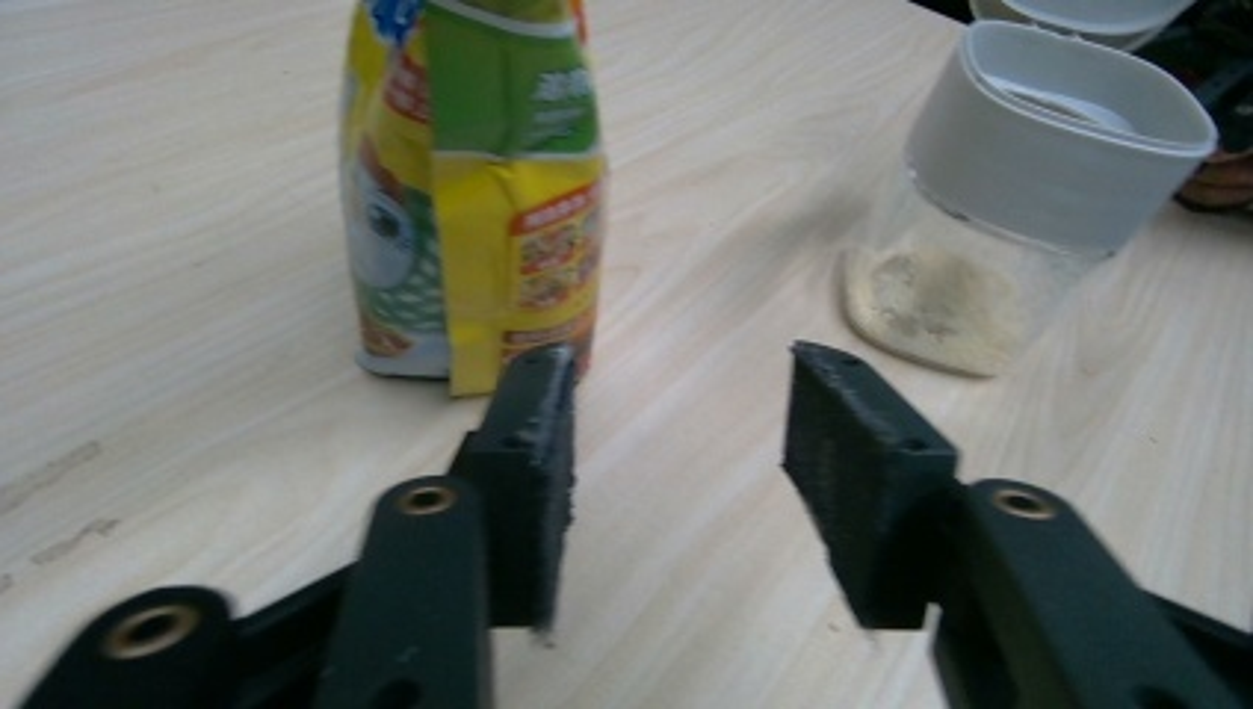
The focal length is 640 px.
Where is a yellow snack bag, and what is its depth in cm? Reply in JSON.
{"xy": [471, 161], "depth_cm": 12.8}
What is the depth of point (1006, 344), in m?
0.241
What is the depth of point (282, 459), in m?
0.189
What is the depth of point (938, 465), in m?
0.071
